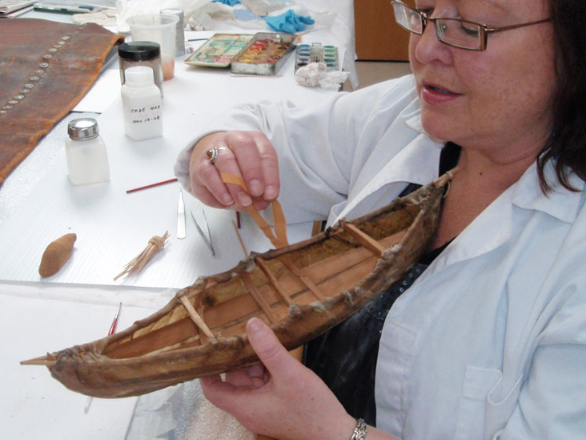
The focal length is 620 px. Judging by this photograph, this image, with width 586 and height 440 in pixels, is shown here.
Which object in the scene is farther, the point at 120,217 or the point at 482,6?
the point at 120,217

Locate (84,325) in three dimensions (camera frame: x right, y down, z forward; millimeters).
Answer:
(-385, 195, 1177)

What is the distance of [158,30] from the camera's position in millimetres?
2263

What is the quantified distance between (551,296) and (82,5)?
2.76 meters

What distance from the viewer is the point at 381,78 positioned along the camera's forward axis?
5556mm

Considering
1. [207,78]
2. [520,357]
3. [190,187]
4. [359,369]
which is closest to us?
[520,357]

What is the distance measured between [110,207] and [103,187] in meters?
0.10

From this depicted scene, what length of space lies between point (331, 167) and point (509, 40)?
698 mm

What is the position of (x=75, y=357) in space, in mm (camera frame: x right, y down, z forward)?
(-317, 201, 929)

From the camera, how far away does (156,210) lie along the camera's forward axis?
1.54 m

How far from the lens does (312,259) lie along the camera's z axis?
4.11 feet

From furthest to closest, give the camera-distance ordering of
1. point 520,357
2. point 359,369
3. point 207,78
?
point 207,78 > point 359,369 > point 520,357

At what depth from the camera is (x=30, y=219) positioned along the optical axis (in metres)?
1.50

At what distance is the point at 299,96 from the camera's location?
212cm

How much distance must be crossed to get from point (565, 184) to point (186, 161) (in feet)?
2.82

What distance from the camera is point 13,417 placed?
986mm

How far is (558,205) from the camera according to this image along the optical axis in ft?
3.27

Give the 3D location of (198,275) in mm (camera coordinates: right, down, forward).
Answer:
(-198, 116, 1330)

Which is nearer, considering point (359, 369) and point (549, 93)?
point (549, 93)

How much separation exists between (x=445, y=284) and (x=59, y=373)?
2.06 feet

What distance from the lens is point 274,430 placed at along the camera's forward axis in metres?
0.93

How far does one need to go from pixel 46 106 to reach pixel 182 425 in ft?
4.59
